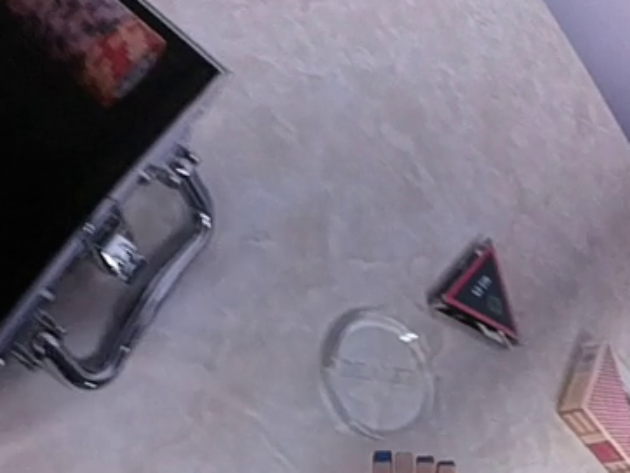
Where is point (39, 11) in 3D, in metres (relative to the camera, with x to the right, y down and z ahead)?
(-0.120, -0.097, 0.236)

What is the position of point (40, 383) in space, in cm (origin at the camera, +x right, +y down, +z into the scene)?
(-10.8, 5.4, 21.9)

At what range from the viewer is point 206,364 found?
0.258 m

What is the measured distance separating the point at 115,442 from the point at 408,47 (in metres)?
0.318

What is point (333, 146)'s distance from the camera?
1.125ft

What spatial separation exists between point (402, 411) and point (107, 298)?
0.502 ft

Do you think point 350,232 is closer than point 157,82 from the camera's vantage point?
No

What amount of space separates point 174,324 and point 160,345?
0.011 metres

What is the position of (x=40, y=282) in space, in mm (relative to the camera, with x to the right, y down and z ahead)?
(-97, 14, 203)

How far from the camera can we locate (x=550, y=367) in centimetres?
37.2

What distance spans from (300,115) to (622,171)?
351 mm

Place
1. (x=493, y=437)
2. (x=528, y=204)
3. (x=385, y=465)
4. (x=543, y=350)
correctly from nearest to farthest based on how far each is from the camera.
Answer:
(x=385, y=465)
(x=493, y=437)
(x=543, y=350)
(x=528, y=204)

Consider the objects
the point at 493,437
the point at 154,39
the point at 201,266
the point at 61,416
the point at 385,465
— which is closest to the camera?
the point at 385,465

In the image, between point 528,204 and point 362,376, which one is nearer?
point 362,376

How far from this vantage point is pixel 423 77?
1.351 ft

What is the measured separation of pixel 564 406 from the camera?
1.180 ft

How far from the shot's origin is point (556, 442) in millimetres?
351

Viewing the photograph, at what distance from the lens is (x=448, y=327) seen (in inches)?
13.31

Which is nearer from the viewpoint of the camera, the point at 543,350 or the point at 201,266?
the point at 201,266

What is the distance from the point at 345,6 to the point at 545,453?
318 mm

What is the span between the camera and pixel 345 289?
312 mm

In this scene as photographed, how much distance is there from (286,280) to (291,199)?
44 millimetres

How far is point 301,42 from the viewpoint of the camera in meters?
0.361
